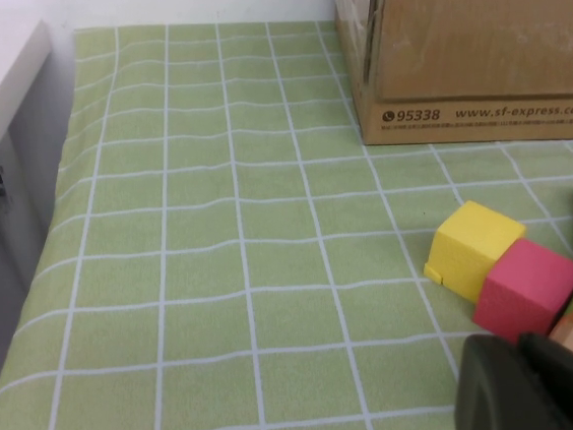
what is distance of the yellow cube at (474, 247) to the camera 33.2 centimetres
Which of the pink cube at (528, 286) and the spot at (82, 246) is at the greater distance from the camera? the spot at (82, 246)
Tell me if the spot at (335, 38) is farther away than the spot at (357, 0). yep
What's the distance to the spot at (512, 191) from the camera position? 42.9 centimetres
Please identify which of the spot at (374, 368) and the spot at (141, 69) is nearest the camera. the spot at (374, 368)
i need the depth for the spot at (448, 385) 30.9 centimetres
